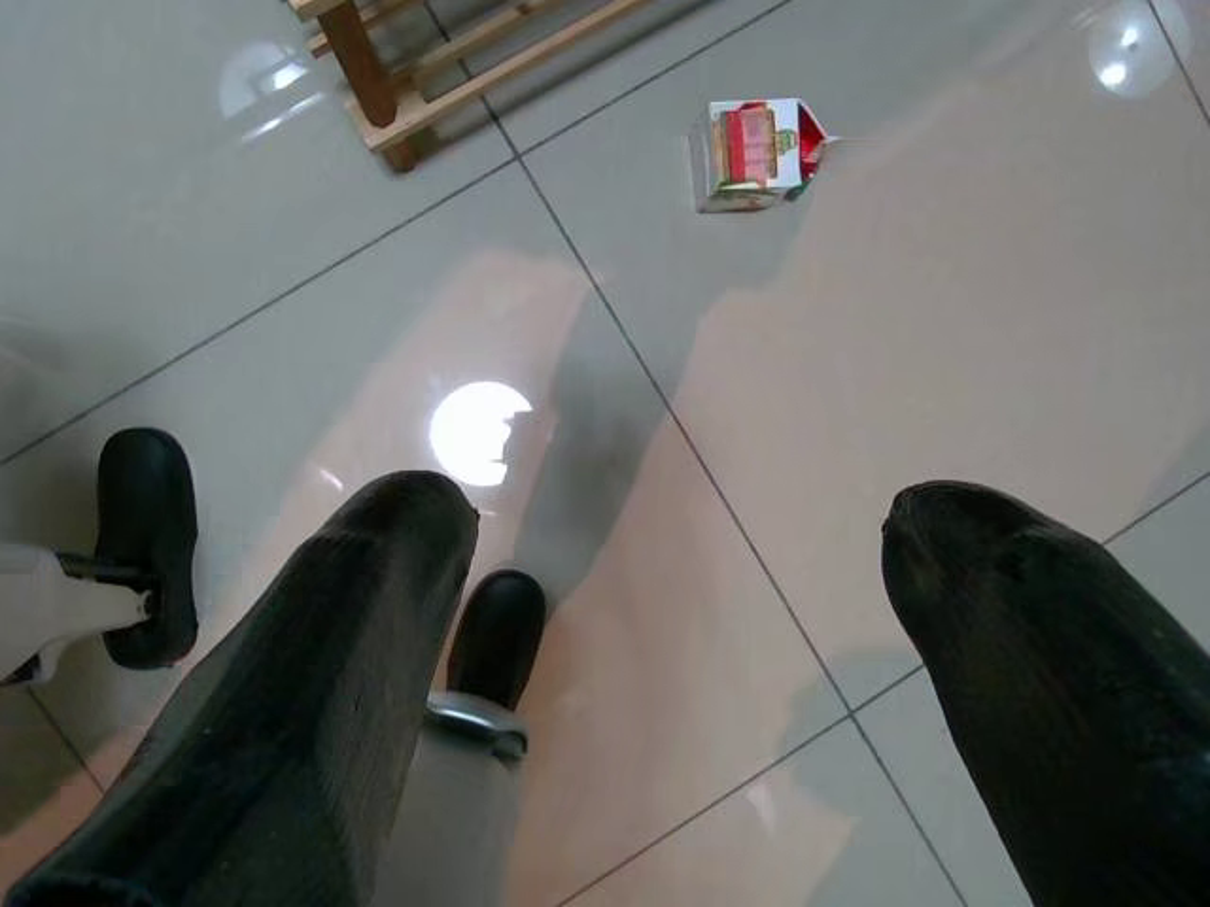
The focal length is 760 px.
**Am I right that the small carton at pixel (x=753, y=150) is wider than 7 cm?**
Yes

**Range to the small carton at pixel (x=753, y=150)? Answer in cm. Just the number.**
60.3

